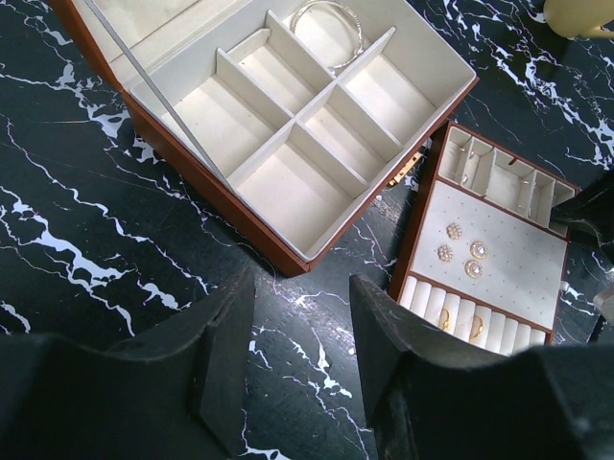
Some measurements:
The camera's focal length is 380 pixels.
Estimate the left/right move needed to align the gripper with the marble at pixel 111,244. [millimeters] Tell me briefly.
Maybe 145 mm to the left.
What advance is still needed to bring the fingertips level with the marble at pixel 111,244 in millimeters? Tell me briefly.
90 mm from the fingertips.
